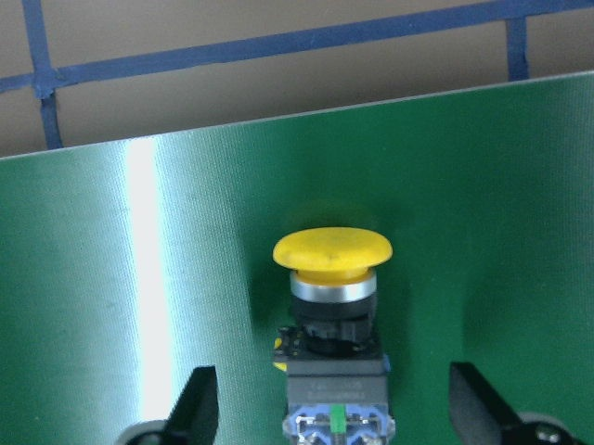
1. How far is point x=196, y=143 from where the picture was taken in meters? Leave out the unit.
0.160
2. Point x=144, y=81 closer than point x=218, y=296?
No.
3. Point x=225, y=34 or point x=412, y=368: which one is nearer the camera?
point x=412, y=368
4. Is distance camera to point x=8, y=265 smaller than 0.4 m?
Yes.
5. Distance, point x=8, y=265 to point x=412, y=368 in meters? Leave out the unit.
0.167
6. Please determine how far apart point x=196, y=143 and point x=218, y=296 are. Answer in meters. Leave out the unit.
0.060
